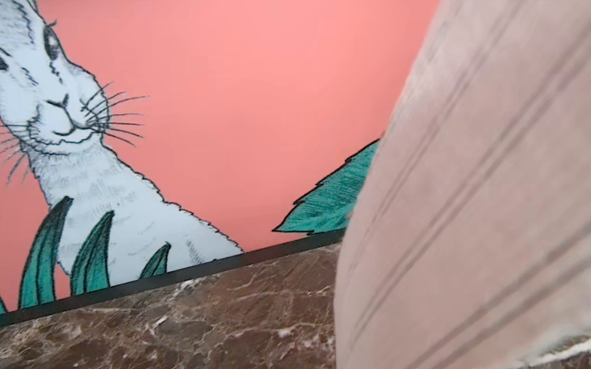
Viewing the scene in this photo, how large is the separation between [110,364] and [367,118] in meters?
0.246

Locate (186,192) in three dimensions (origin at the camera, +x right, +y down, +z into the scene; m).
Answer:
(-0.084, 0.008, 0.320)

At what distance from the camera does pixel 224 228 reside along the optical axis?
0.342m

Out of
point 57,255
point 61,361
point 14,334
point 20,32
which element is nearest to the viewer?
point 20,32

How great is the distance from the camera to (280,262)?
30.9 cm

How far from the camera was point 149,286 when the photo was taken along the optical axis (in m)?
0.324

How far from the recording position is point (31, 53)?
25.9 cm

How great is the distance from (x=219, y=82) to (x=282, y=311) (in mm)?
155

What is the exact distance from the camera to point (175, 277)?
331mm

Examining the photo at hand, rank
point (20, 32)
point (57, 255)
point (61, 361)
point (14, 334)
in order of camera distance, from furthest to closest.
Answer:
1. point (57, 255)
2. point (14, 334)
3. point (61, 361)
4. point (20, 32)

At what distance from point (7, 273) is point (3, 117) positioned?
128 millimetres

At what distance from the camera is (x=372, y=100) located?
30.0 centimetres

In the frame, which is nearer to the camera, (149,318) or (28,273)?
(149,318)

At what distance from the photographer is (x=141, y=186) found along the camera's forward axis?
31.1 centimetres

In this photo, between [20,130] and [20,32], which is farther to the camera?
[20,130]

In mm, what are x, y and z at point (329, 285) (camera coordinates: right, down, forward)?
(26, 71, 281)

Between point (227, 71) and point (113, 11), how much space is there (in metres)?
0.069

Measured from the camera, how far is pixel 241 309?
0.921 feet

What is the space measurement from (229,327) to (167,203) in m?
0.109

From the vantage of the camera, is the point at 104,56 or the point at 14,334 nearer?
the point at 104,56

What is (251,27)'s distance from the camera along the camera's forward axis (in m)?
0.265

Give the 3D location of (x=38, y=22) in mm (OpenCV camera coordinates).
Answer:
(-145, -85, 252)

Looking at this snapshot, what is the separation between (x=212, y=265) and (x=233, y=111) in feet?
0.416
